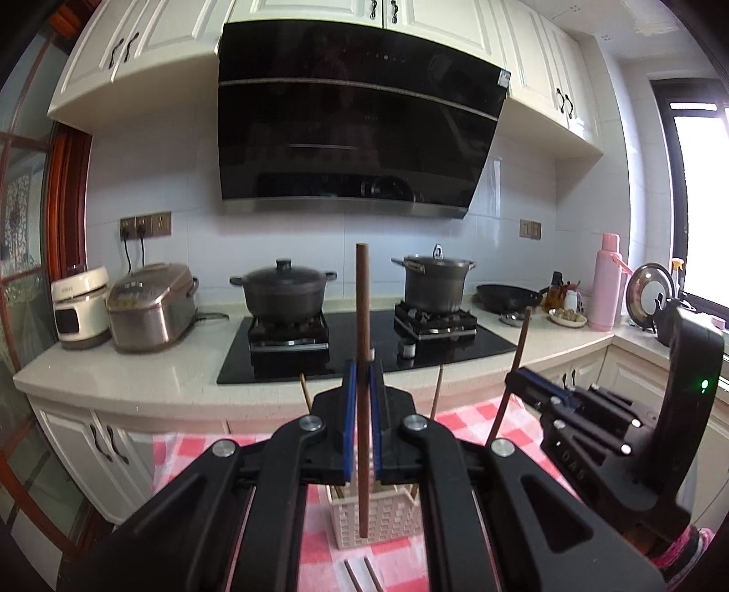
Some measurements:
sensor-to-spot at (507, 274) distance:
130.2 cm.
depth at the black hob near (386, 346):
75.2 cm.
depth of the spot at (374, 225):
107.7 cm.
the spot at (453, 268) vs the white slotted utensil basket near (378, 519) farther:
The spot at (453, 268).
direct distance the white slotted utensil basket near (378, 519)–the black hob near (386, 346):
51.0 cm.
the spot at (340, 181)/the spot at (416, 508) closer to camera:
The spot at (416, 508).
